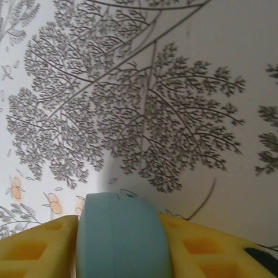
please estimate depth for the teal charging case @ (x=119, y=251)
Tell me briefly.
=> The teal charging case @ (x=119, y=251) lies at roughly 6.6cm from the camera.
